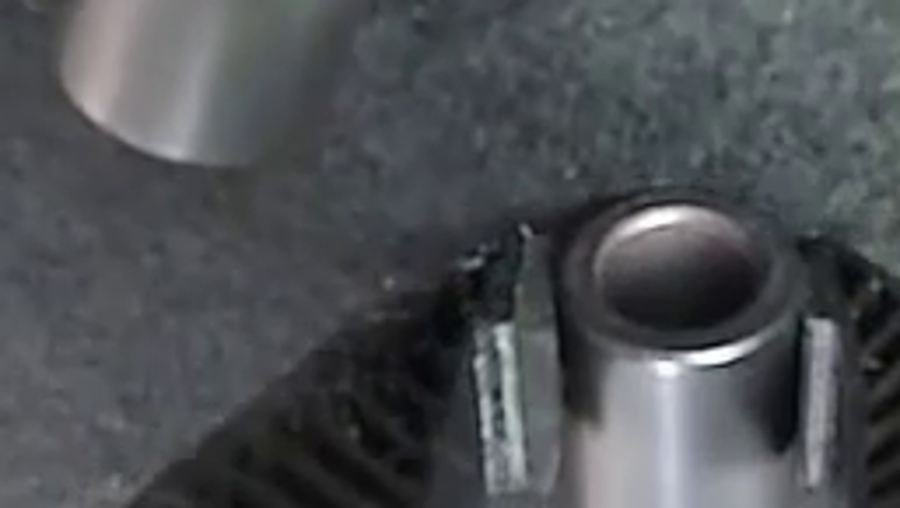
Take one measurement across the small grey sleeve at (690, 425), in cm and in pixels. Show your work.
Actual span ≈ 1.7 cm
Opposite edges: (569, 425), (796, 425)
Span in the image = 796 - 569 = 227 px
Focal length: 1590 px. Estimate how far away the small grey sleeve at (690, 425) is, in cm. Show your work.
Depth = focal length · actual span / span in the image = 1590 · 1.7 / 227 = 11.9 cm
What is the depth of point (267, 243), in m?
0.137
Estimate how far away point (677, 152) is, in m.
0.127
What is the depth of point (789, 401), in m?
0.121
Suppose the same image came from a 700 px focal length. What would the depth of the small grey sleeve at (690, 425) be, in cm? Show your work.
Depth = focal length · actual span / span in the image = 700 · 1.7 / 227 = 5.2 cm
